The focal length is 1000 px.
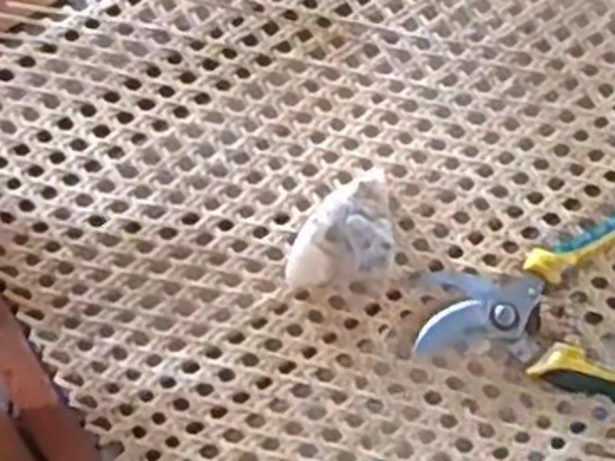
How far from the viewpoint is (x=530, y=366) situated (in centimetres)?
56.9

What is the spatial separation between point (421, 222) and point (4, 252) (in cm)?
24.8

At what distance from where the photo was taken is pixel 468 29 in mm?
620

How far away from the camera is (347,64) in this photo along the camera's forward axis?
623 millimetres

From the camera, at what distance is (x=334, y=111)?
2.024 ft

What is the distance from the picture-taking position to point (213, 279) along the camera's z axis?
23.71 inches

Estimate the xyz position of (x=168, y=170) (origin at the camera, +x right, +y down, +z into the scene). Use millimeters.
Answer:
(-83, -37, 617)

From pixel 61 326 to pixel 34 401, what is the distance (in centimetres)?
4.5

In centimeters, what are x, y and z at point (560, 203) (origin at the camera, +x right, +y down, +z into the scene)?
(15.4, -1.6, 59.8)

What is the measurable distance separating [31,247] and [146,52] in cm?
13.7

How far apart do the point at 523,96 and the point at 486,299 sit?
0.130 meters

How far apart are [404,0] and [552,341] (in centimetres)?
23.2

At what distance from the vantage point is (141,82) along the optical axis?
2.060 ft

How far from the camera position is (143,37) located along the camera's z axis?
24.98 inches

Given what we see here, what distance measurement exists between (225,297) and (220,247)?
0.099 ft

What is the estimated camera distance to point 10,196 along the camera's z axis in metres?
0.621

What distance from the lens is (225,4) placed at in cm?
63.5

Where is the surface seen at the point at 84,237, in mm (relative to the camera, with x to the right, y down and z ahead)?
(-132, 3, 613)
